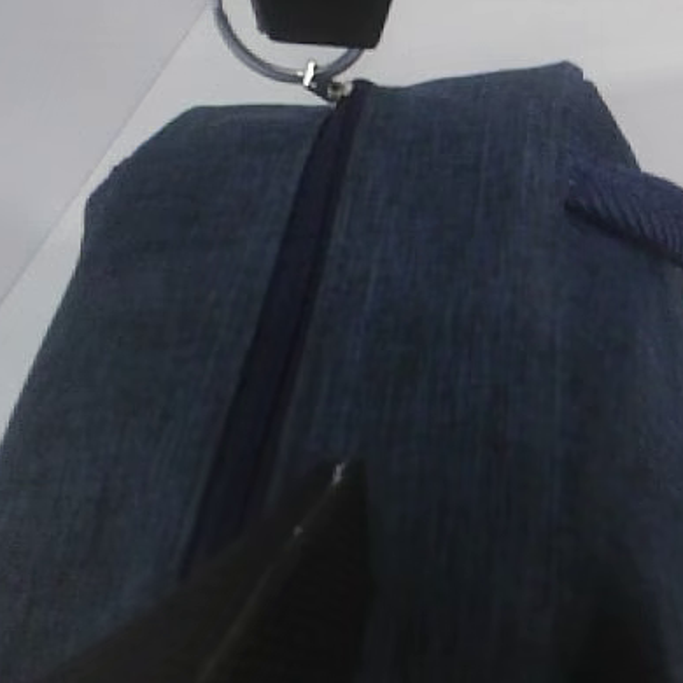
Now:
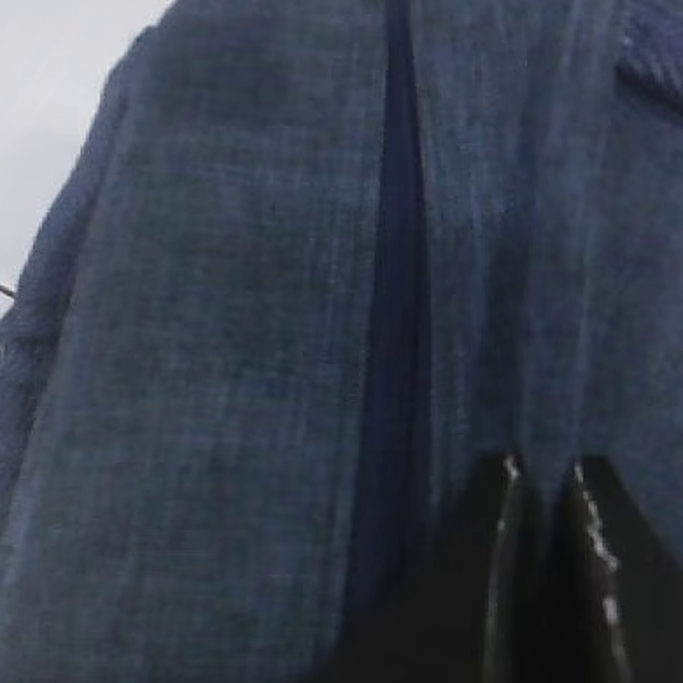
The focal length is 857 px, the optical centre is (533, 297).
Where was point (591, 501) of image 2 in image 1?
on the gripper
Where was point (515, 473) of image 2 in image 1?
moved
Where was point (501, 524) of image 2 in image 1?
on the gripper
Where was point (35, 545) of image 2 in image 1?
out of view
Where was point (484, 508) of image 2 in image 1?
on the gripper
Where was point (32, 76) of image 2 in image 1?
out of view
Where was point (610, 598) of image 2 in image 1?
on the gripper
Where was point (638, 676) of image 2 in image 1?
on the gripper
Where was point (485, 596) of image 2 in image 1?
on the gripper
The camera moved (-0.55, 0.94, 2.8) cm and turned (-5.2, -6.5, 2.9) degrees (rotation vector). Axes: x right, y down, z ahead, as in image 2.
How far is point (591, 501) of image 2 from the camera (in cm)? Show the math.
Same point in image 1: it moves with the camera, so can't triangulate
Estimated depth ≈ 10.2 cm
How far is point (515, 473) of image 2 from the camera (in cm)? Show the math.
Same point in image 1: it moved, so can't triangulate
Estimated depth ≈ 10.7 cm
